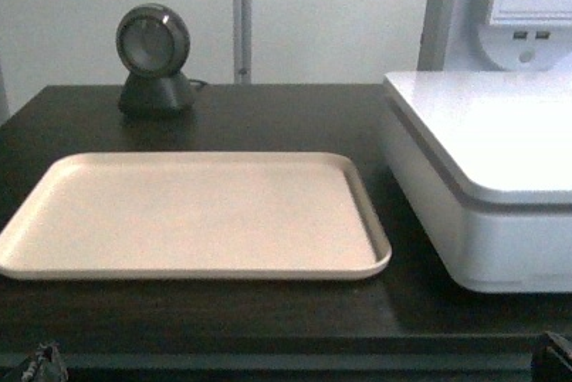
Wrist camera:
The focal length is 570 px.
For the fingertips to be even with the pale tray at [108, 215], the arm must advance 37 cm.
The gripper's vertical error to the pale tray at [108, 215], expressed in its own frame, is 17 cm down.
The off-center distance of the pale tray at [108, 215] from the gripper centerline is 13 cm to the left.
